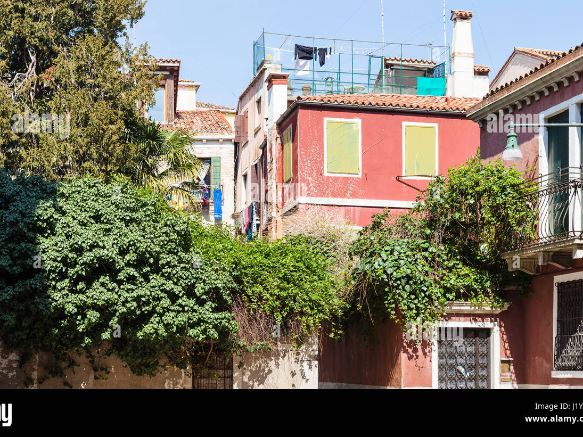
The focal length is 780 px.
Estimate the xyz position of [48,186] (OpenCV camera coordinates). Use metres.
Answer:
(-4.73, -0.63, 15.06)

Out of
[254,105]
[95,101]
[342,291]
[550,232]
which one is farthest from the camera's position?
[254,105]

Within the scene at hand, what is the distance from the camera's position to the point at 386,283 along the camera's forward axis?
1601 cm

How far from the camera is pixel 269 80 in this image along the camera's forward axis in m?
26.0

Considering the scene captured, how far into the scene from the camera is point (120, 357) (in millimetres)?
15620

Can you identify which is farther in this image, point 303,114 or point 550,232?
point 303,114

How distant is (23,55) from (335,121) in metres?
9.17

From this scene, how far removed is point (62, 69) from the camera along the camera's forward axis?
67.6ft

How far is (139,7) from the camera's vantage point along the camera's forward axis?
73.7 feet

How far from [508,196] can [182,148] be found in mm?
9050

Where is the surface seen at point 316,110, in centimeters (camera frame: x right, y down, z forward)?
(74, -318, 2297)

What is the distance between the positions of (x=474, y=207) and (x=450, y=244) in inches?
41.5

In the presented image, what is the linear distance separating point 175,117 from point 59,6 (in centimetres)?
944

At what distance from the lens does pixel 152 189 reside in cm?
1812

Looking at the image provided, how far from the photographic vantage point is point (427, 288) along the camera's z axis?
15.7 metres

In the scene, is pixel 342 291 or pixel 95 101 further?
pixel 95 101

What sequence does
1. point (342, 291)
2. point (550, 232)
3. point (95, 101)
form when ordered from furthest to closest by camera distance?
point (95, 101), point (342, 291), point (550, 232)

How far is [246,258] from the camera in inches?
627

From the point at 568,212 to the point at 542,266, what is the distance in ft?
6.40

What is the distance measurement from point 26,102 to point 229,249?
28.1 ft

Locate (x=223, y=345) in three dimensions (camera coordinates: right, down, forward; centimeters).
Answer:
(-141, 264, 1610)

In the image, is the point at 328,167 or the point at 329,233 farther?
the point at 328,167

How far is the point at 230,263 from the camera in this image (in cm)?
1571
